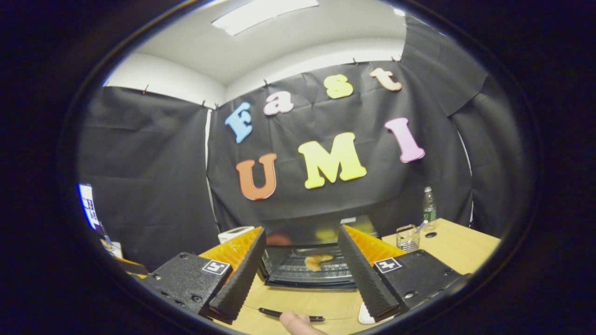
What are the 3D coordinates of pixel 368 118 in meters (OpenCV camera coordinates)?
(0.423, -0.363, 0.803)

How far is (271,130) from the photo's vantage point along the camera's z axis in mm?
1000

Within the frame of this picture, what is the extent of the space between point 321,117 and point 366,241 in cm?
92.9

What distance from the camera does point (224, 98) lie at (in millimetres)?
1616

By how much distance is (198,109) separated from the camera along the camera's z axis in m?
0.98

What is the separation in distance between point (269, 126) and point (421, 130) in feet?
3.36

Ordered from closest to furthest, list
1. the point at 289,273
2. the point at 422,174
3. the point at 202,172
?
1. the point at 289,273
2. the point at 422,174
3. the point at 202,172

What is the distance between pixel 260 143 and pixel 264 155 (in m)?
0.11

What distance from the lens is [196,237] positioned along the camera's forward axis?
0.72m

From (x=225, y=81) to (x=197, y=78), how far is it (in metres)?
0.57

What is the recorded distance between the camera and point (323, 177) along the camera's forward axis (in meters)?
0.83

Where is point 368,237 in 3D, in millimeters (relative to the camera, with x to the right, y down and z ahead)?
(64, 70, 116)

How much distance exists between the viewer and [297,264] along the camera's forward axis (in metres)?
0.40

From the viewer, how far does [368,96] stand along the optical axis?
2.673 ft

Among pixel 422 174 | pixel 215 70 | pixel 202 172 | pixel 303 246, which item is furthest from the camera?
pixel 215 70

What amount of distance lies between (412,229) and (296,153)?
0.77m

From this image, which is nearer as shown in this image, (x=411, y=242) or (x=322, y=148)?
(x=411, y=242)

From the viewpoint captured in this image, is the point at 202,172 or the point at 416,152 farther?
the point at 202,172

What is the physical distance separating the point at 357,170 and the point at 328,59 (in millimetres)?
1324

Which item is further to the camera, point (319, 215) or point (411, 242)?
point (319, 215)

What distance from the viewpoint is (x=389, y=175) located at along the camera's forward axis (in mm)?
690

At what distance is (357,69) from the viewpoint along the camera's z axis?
86.3cm

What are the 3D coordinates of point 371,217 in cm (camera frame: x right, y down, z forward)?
(37.8, 27.8, 68.2)
